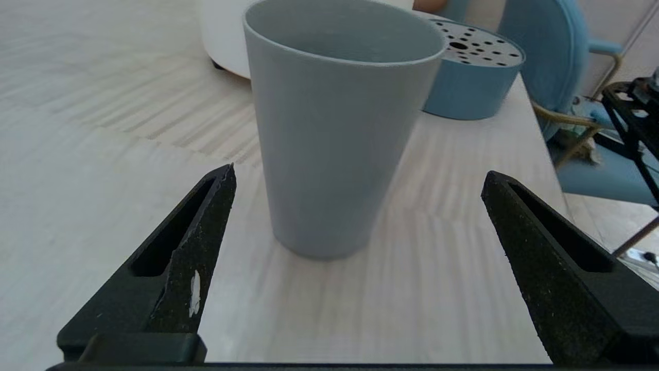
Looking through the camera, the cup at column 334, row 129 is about 14 centimeters away.
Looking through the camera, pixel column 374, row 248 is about 21 centimeters away.
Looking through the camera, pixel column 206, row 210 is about 11 centimeters away.
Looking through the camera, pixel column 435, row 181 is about 26 centimeters away.
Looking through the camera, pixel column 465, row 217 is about 24 centimeters away.
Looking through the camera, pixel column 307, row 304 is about 18 centimeters away.
